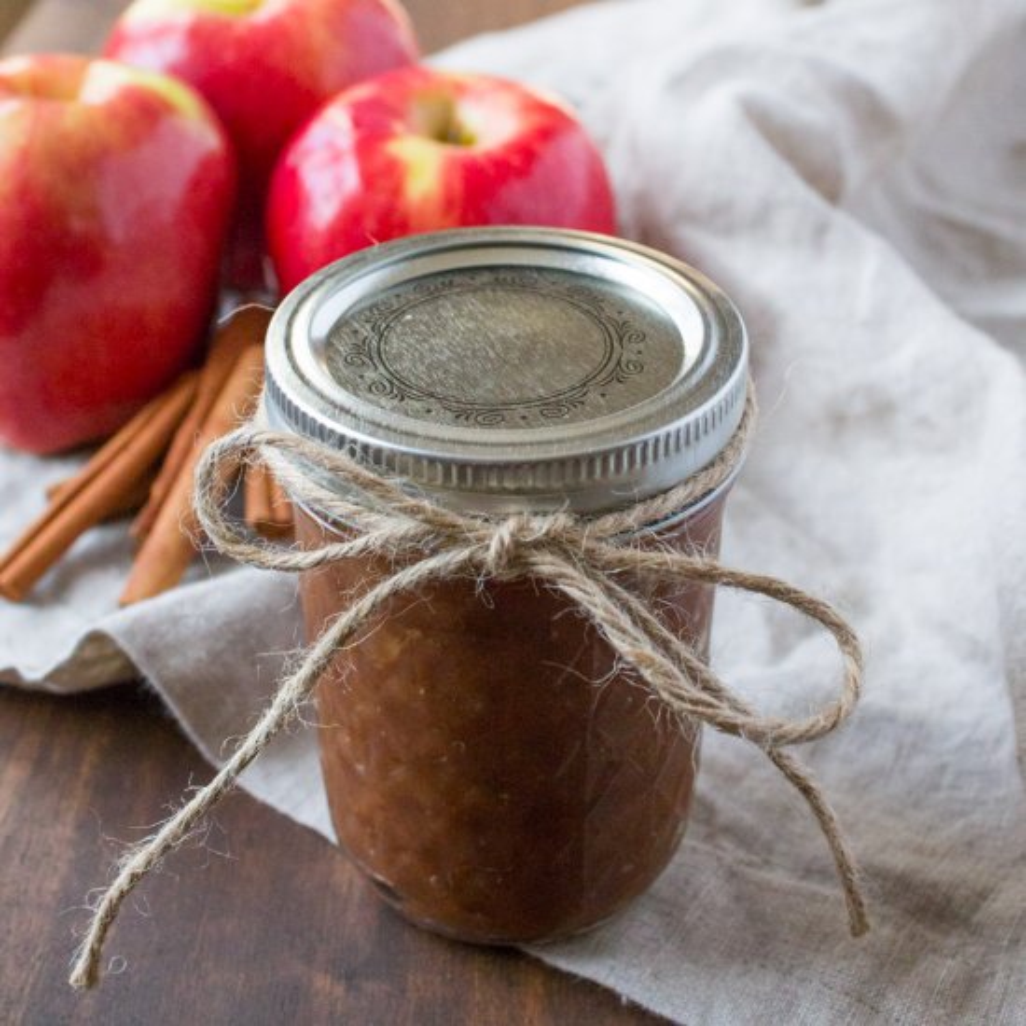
Judging by the image, how wide do you think the glass jar @ [508, 666] is? Use centimeters. Number only.
6.6
At what distance from the camera does the cinnamon stick @ [178, 500] appear? Use centimeters. Number only.
46.6
Of the red apple @ [428, 168] and the twine loop @ [497, 558], which one is farther from the camera?
red apple
Tell me the width of the twine loop @ [497, 558] in the real world. Use centimeters. Number only.
9.4
Length of the red apple @ [428, 168]? Use centimeters. Number only.
6.6
i need the depth for the metal lid @ [512, 366]
Use centimeters. Number only.
35.7
Could you work out the distance between the metal lid @ [512, 366] and the red apple @ [428, 168]? Use centimeters. Number only.
10.7
